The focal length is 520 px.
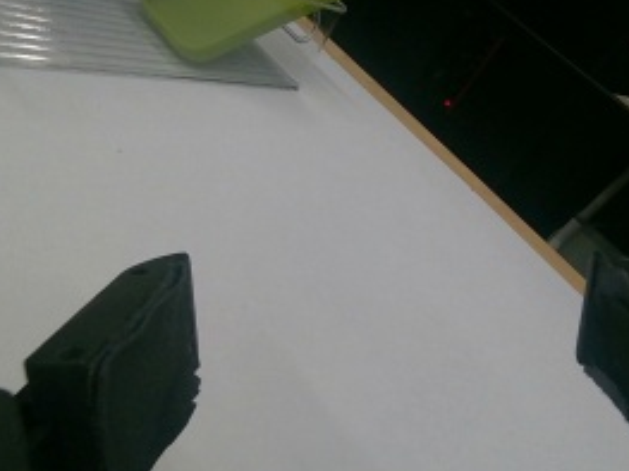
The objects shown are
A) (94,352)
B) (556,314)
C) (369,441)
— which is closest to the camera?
(94,352)

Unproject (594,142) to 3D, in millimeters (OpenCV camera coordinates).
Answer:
(822, -274, 1482)

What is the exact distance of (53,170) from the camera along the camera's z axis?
0.23 m

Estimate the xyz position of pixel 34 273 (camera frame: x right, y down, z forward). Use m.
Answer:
(-0.099, 0.014, 0.189)

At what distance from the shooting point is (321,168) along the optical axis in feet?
1.16

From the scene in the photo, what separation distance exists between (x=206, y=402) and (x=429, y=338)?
0.14 m

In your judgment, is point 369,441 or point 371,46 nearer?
point 369,441

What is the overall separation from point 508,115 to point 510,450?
1.65 m

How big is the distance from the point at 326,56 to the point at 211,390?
416 millimetres

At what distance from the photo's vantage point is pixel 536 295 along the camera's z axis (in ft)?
1.24

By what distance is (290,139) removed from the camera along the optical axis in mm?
361

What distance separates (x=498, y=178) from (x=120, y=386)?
1751 millimetres

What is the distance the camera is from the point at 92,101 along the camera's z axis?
0.921 feet

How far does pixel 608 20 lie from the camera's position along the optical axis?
139.8 centimetres

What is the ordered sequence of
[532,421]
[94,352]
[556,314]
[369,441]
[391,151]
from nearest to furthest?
[94,352], [369,441], [532,421], [556,314], [391,151]

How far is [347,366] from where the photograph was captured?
0.23 m

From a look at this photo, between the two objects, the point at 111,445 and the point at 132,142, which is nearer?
the point at 111,445

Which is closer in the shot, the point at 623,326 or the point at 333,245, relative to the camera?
the point at 623,326

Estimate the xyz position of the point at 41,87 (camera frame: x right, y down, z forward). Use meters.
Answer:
(-0.136, -0.074, 0.268)

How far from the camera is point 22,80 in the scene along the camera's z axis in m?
0.27

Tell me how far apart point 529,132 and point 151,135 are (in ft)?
5.12

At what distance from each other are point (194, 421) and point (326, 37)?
32.3 centimetres

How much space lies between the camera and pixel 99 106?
28.0cm
